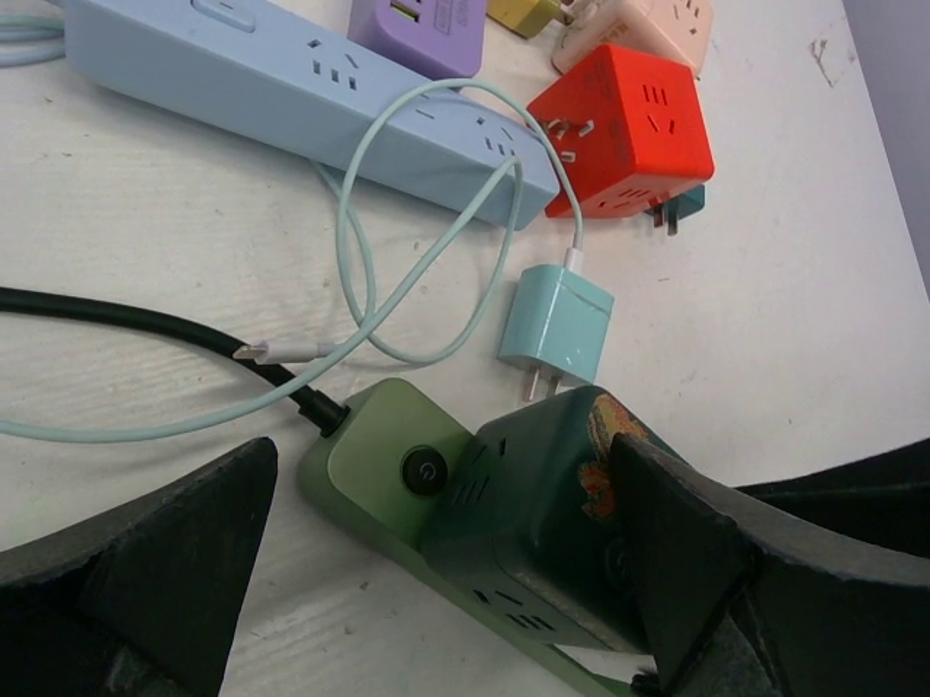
### If this picture were rotated 180 degrees, would the red cube adapter at (625, 131) end up to the right or left of the blue power strip at (291, 80)?
Left.

### A person facing toward the camera: which side of the blue power strip at (291, 80) is the red cube adapter at (625, 131) on for them, left or right?
Left.

